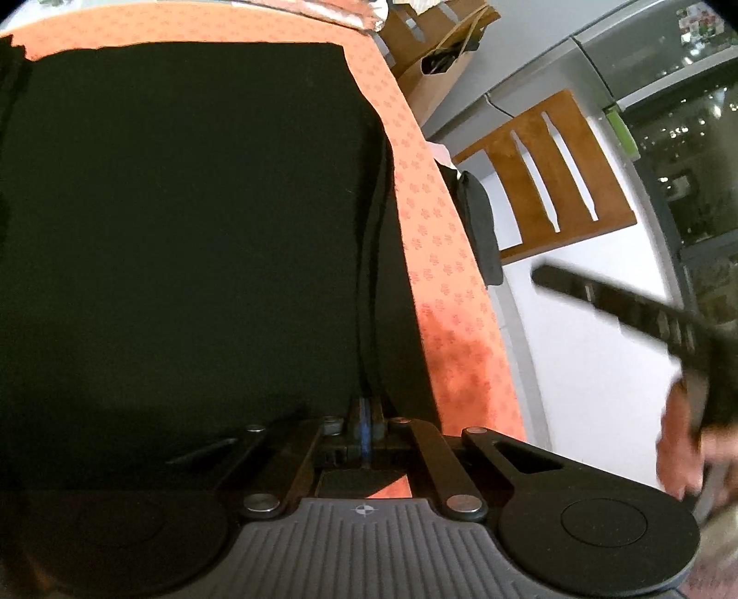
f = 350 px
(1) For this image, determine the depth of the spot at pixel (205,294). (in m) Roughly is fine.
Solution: 0.19 m
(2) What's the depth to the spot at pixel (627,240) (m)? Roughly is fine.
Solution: 1.14 m
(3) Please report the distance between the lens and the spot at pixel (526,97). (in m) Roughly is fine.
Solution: 0.89 m
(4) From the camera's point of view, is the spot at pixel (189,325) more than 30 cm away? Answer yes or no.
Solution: no
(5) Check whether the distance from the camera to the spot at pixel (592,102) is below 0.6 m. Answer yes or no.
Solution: no
